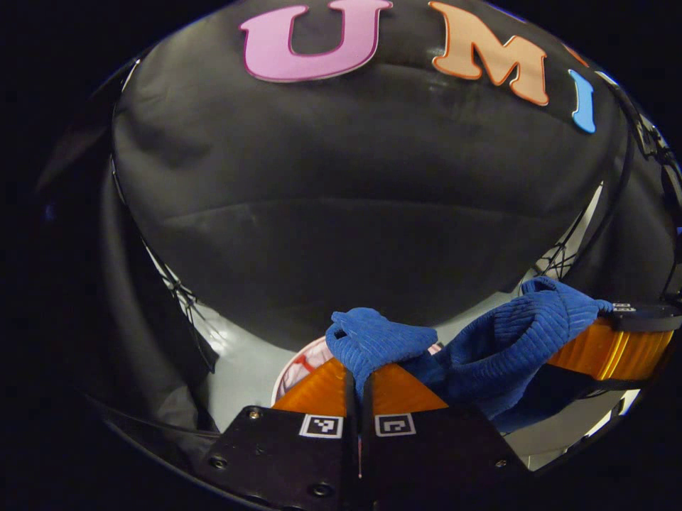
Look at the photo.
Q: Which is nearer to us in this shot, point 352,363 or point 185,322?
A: point 352,363
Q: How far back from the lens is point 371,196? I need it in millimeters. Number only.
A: 466
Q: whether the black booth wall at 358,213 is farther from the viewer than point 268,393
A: No.
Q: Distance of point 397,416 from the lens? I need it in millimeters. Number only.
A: 68
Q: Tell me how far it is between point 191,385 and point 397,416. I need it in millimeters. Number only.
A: 876
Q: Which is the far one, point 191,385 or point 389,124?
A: point 191,385
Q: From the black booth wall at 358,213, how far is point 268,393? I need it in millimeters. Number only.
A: 806
